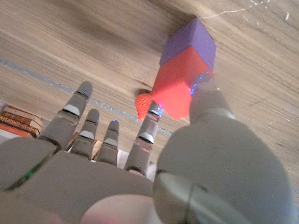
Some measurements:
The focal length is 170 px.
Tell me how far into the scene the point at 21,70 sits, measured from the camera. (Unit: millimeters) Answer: Close to 322 mm.
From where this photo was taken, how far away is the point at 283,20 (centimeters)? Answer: Depth: 18 cm.
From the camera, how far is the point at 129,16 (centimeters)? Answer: 19 cm.
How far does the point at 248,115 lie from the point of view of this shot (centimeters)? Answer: It's roughly 30 cm from the lens.
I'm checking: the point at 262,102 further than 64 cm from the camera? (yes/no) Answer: no
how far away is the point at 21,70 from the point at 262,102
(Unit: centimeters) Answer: It's about 44 cm.
